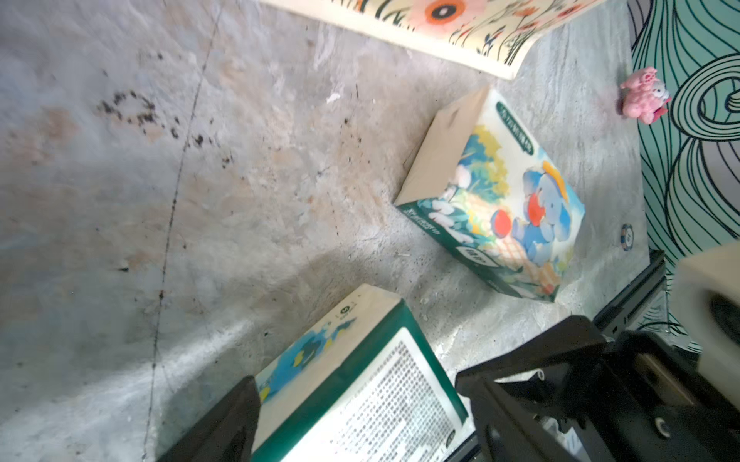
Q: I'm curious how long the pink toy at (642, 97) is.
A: around 0.072 meters
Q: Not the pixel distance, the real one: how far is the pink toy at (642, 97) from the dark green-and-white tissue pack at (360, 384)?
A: around 0.524 meters
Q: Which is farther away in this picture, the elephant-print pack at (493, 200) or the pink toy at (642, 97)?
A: the pink toy
